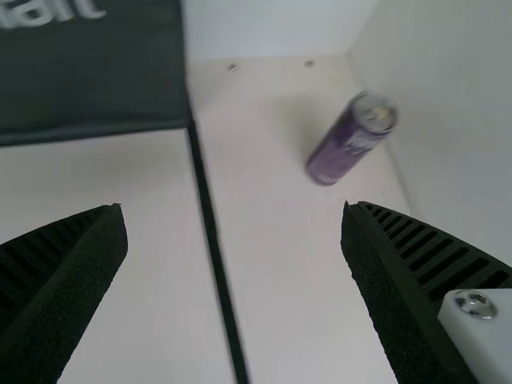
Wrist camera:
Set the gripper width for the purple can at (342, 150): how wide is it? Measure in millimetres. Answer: Close to 52 mm.
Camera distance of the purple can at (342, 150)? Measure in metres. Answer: Estimated at 0.386 m.
